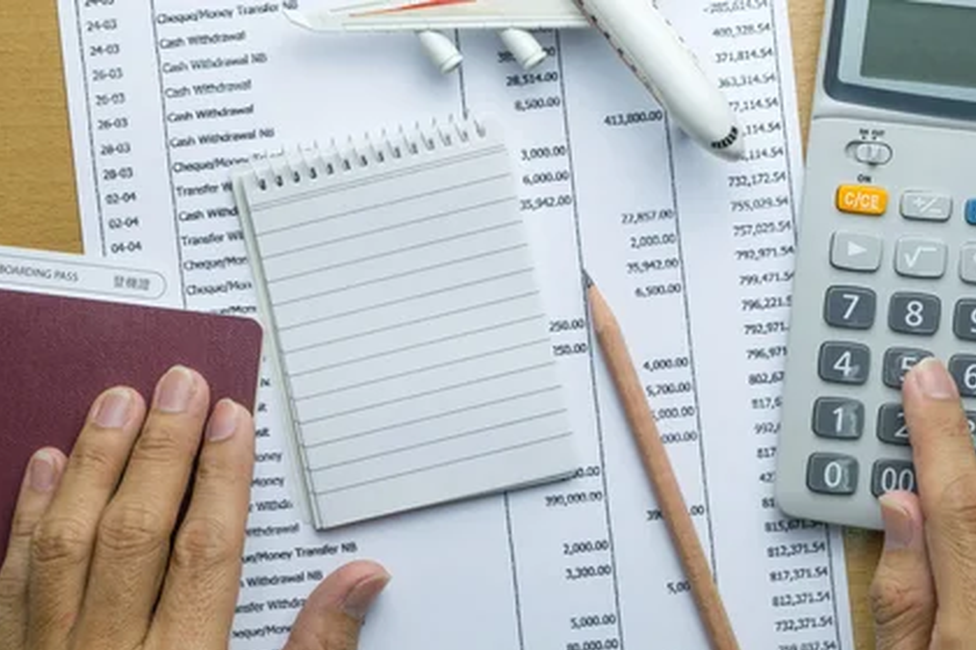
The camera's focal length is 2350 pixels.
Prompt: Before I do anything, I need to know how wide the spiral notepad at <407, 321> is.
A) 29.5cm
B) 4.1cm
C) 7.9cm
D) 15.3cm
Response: C) 7.9cm

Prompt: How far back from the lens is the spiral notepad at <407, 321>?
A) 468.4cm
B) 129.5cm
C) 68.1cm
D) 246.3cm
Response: C) 68.1cm

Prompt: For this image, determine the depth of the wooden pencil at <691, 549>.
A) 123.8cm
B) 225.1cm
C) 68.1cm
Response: C) 68.1cm

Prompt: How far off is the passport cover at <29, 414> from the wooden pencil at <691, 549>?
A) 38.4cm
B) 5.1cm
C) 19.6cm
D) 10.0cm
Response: C) 19.6cm

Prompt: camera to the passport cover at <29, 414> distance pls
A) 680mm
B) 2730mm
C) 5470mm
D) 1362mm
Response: A) 680mm

